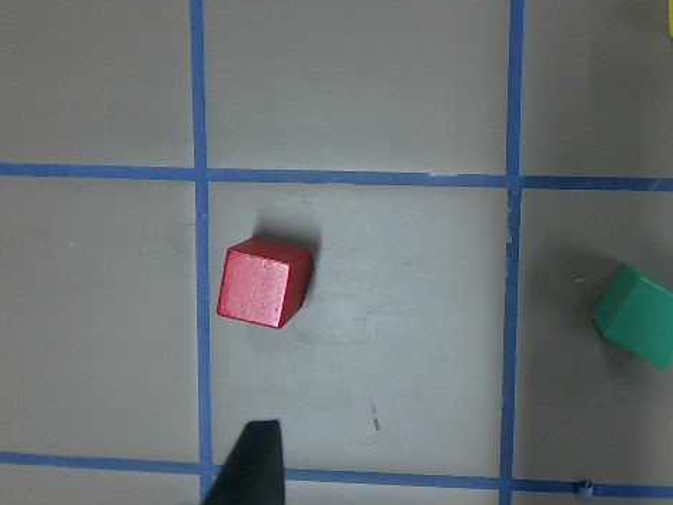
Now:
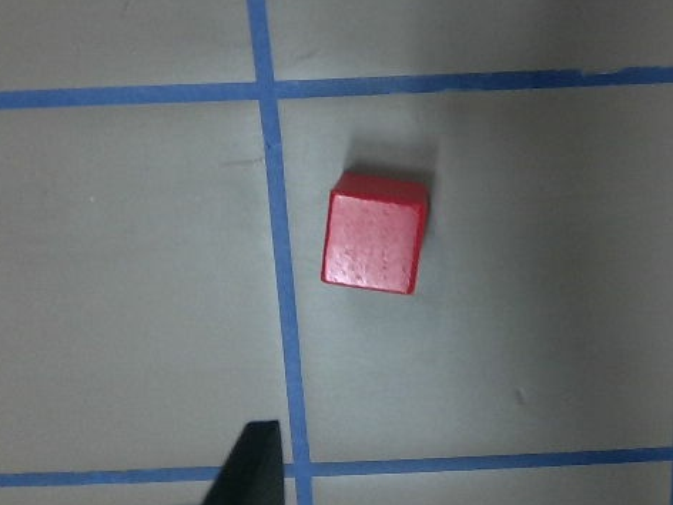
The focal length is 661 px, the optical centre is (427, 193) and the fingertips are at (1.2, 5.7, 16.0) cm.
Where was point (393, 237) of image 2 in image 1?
[269, 285]
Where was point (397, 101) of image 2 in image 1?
[294, 188]
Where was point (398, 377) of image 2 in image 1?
[280, 397]
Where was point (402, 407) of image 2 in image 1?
[284, 423]
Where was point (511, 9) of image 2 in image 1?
[378, 126]
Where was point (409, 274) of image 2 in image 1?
[280, 313]
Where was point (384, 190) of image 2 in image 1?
[268, 250]
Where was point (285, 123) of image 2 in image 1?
[212, 199]
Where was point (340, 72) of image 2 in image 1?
[253, 164]
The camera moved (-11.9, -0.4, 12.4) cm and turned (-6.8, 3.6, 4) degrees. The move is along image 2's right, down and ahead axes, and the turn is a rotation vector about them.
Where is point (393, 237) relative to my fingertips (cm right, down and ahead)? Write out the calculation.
In image 1: (269, 285)
Lens distortion: small
Without the rotation = (269, 285) rotated by (6.8, -3.6, -4) degrees = (230, 219)
Shift in x = 230 − 393 = -163 px
Pixels from centre = 230 − 427 = -197 px
Depth = (focal length × move right − pixels from centre × move ahead) / shift = (661 × (-11.9) − (-197) × 12.4) / (-163) = (-7865.9 − (-2442.8)) / (-163) = -5423.1 / (-163) = 33.3 cm
Right of the camera = (x − centre x) × depth / focal length = (393 − 427) × 33.3 / 661 = -1.7 cm
Down from the camera = (y − centre y) × depth / focal length = (237 − 193) × 33.3 / 661 = 2.2 cm
From the fingertips = (right, down, depth) − fingertips = (-1.7, 2.2, 33.3) − (1.2, 5.7, 16.0) = (-2.9, -3.5, 17.3) cm
Between the fingers? no
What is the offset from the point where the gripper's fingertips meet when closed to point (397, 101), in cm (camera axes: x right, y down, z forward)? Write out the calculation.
In image 1: (294, 188)
Lens distortion: small
Without the rotation = (294, 188) rotated by (6.8, -3.6, -4) degrees = (246, 119)
Shift in x = 246 − 397 = -151 px
Pixels from centre = 246 − 427 = -181 px
Depth = (focal length × move right − pixels from centre × move ahead) / shift = (661 × (-11.9) − (-181) × 12.4) / (-151) = (-7865.9 − (-2244.4)) / (-151) = -5621.5 / (-151) = 37.2 cm
Right of the camera = (x − centre x) × depth / focal length = (397 − 427) × 37.2 / 661 = -1.7 cm
Down from the camera = (y − centre y) × depth / focal length = (101 − 193) × 37.2 / 661 = -5.2 cm
From the fingertips = (right, down, depth) − fingertips = (-1.7, -5.2, 37.2) − (1.2, 5.7, 16.0) = (-2.9, -10.9, 21.2) cm
Between the fingers? no
